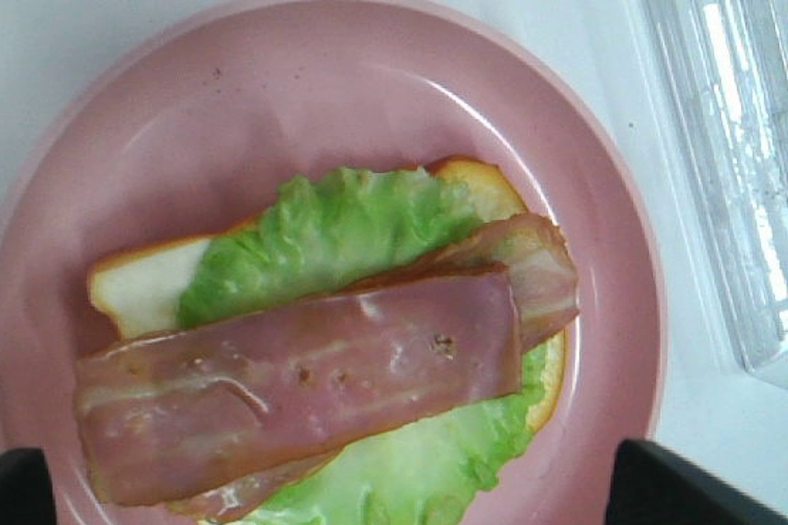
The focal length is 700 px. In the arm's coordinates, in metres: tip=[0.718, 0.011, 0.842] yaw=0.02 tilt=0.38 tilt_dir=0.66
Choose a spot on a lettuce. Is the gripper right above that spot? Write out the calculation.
Lettuce: pixel (405, 483)
Spot straight below the gripper: (245, 391)
Gap right in the picture ≈ 0.049 m
Gap up in the picture ≈ -0.032 m
Picture right, in the arm's axes = (cos(yaw), sin(yaw)) = (cos(0.02), sin(0.02)) = (1.000, 0.020)
Picture up, in the arm's axes = (-sin(yaw), cos(yaw)) = (-0.020, 1.000)
Move = gap right × picture right + gap up × picture up = 0.049 × (1.000, 0.020) + (-0.032) × (-0.020, 1.000) = (0.050, -0.031) m
Target = tip + move = (0.718, 0.011) + (0.050, -0.031) = (0.768, -0.020) m
Length of the move = √(0.050² + (-0.031)²) = 0.059 m
Lined up (within 0.02 m)? 0.059 ≥ 0.02, so no
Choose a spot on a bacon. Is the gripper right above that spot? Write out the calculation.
Bacon: pixel (183, 412)
Spot straight below the gripper: (245, 391)
Gap right in the picture ≈ -0.016 m
Gap up in the picture ≈ -0.004 m
Picture right, in the arm's axes = (cos(yaw), sin(yaw)) = (cos(0.02), sin(0.02)) = (1.000, 0.020)
Picture up, in the arm's axes = (-sin(yaw), cos(yaw)) = (-0.020, 1.000)
Move = gap right × picture right + gap up × picture up = -0.016 × (1.000, 0.020) + (-0.004) × (-0.020, 1.000) = (-0.016, -0.004) m
Target = tip + move = (0.718, 0.011) + (-0.016, -0.004) = (0.702, 0.007) m
Length of the move = √((-0.016)² + (-0.004)²) = 0.016 m
Lined up (within 0.02 m)? 0.016 < 0.02, so yes
